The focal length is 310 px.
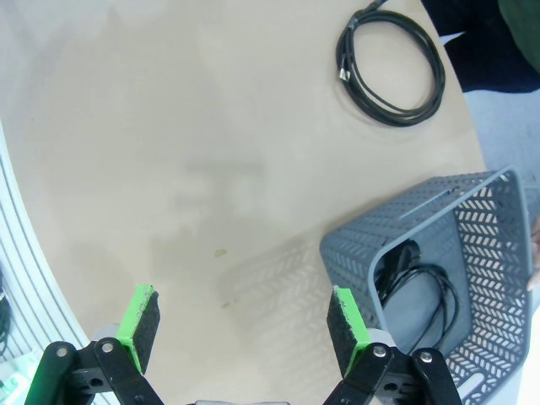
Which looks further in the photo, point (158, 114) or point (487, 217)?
point (487, 217)

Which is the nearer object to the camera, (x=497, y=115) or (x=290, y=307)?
(x=290, y=307)

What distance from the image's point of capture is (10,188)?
10.18 inches

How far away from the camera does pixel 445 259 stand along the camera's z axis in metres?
0.377

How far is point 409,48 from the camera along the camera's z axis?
0.349 meters

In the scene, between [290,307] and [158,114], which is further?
[290,307]

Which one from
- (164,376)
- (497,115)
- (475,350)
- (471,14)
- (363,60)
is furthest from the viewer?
(497,115)

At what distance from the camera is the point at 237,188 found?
12.41 inches

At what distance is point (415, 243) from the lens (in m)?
0.326

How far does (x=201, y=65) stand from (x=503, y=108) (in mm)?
2031

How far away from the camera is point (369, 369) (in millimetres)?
78

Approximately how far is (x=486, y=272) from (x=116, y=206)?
471 mm

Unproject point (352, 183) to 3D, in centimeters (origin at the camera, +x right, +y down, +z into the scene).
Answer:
(9.4, -2.9, 34.2)

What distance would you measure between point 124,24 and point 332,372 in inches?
19.51

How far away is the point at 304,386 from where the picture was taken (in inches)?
13.77

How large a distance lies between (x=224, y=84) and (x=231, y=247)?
173 millimetres

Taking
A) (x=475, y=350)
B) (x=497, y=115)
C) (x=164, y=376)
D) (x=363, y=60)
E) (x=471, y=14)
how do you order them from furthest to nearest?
(x=497, y=115), (x=471, y=14), (x=475, y=350), (x=363, y=60), (x=164, y=376)

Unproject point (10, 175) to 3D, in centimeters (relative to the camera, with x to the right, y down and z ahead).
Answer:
(-29.5, -3.8, 25.8)

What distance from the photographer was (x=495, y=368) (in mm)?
315

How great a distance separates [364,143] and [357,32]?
0.480 feet

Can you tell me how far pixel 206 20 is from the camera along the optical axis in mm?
293

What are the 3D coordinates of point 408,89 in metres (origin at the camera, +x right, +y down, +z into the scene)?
(0.181, -0.155, 0.351)

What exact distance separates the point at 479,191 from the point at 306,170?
219mm
